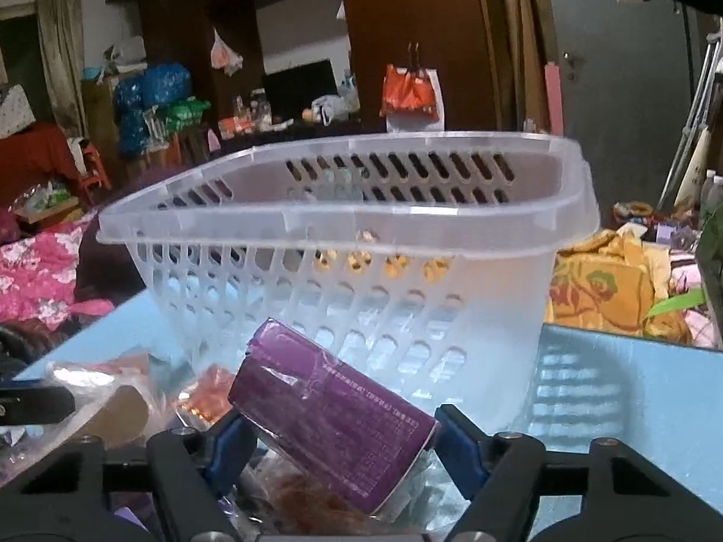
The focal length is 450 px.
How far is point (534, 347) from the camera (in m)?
0.20
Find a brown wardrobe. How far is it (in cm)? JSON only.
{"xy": [382, 15], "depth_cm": 196.5}
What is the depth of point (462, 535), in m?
0.06
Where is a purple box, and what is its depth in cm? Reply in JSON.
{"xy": [334, 421], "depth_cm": 11.9}
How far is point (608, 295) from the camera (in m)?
0.68
